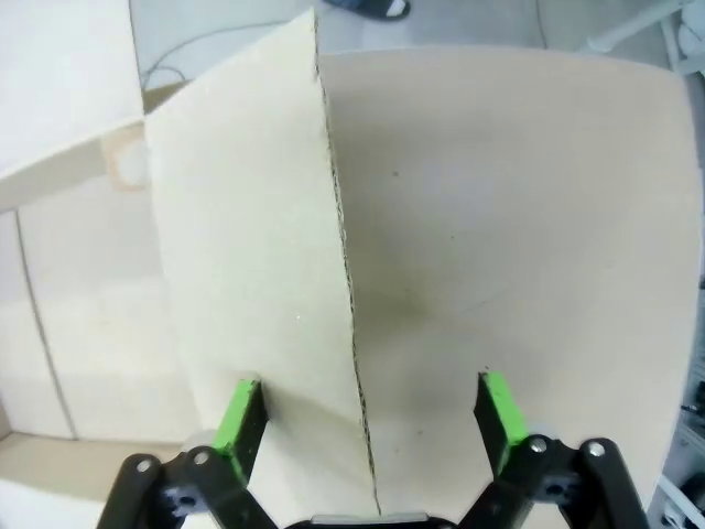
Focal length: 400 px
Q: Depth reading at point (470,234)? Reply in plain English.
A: 28.4 cm, roughly.
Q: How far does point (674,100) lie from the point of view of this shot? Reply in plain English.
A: I'd estimate 25.7 cm.
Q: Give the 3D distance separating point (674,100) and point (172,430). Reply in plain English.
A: About 55.7 cm.
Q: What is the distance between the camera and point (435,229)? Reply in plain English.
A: 28.4 cm from the camera.
